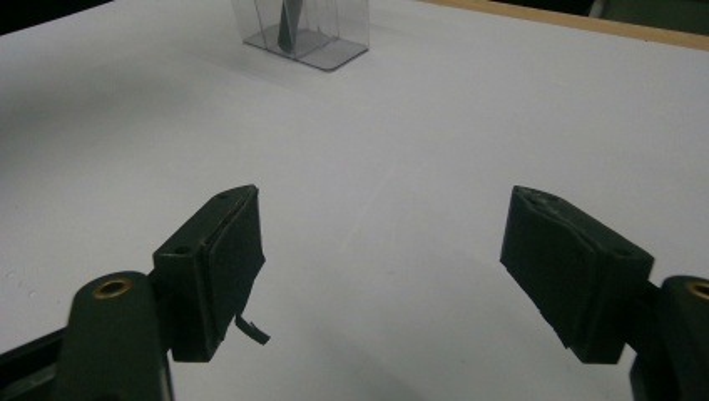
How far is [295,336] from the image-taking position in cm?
15.4

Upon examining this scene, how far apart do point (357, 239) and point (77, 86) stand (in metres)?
0.31

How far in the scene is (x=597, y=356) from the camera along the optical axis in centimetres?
7.3

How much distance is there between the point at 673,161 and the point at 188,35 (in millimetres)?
438

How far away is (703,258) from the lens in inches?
6.46

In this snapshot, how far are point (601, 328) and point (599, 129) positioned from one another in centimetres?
21.0

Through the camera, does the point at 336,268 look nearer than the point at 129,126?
Yes

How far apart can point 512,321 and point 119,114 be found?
0.31 meters

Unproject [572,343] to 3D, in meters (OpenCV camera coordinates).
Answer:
(0.046, 0.030, 0.076)

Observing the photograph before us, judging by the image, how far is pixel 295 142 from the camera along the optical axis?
248 millimetres

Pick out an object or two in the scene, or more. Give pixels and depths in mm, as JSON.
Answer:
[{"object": "organizer", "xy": [305, 32], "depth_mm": 299}]

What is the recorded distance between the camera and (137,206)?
0.21 meters

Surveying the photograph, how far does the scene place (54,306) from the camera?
171mm

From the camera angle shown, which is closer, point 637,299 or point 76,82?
point 637,299

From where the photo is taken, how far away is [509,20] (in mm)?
367

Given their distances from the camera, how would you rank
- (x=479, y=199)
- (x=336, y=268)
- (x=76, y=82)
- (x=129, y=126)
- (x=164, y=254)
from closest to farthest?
(x=164, y=254), (x=336, y=268), (x=479, y=199), (x=129, y=126), (x=76, y=82)

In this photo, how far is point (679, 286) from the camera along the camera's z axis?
6.4 cm

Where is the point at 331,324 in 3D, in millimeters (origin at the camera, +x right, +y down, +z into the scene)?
(-9, 54, 156)
